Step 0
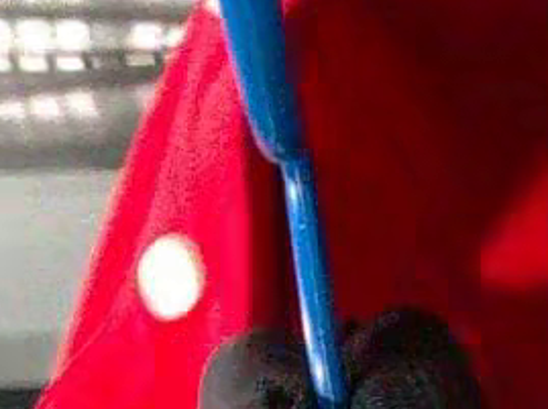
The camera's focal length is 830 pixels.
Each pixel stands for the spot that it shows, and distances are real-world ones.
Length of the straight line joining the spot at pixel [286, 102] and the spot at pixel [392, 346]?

approx 2.4 cm

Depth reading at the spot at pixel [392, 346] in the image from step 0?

Its depth is about 7.5 cm.

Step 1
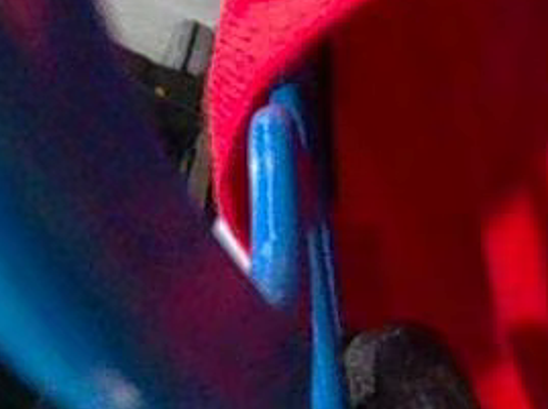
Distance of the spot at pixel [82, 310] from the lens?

Roughly 7.3 cm from the viewpoint.

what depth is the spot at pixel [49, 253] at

Depth: 7.5 cm.

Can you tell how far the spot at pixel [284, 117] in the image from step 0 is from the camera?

I'd say 7.3 cm.

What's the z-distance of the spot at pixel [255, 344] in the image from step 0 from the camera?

I'd say 8.1 cm.

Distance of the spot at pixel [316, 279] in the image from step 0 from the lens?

Maybe 7.7 cm.

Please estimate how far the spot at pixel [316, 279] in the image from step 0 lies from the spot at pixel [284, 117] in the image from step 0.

1.5 cm or so.

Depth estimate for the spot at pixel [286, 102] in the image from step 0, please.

Close to 7.3 cm.

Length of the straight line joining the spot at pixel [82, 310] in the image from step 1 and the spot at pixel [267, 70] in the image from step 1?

Just about 3.3 cm.

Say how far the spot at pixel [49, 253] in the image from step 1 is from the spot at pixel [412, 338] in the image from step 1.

Just about 3.5 cm.

